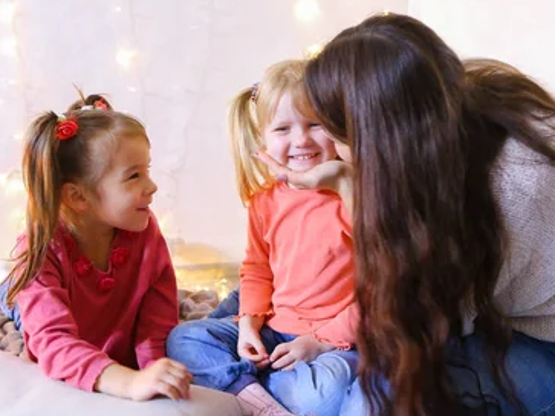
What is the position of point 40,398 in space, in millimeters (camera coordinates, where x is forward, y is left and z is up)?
(1066, 345, -277)

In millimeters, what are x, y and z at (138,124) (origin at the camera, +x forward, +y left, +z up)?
(1334, 253, 152)

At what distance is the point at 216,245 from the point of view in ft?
7.39

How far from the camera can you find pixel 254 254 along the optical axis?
4.63ft

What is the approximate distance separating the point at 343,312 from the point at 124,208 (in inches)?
16.7

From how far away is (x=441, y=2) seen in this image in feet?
6.65

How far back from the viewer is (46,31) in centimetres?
204

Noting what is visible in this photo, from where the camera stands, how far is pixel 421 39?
2.85 feet

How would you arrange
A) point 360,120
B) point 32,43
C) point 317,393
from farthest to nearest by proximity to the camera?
point 32,43
point 317,393
point 360,120

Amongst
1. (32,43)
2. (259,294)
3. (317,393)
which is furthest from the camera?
(32,43)

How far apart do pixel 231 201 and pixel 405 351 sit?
4.56 ft

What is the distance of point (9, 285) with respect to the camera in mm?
1327

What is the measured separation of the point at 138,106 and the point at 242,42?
35 cm

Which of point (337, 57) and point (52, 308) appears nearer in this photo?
point (337, 57)

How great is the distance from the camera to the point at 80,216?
132 cm

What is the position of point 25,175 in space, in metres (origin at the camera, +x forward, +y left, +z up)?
(1.23, 0.42, 0.06)

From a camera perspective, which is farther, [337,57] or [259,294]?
[259,294]

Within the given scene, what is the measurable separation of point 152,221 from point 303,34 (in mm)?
948

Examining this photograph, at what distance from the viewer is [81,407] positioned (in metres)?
1.04

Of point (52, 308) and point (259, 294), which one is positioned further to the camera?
point (259, 294)

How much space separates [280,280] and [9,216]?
1099mm

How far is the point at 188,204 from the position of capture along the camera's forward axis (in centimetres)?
221

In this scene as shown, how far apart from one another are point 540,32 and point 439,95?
831 millimetres
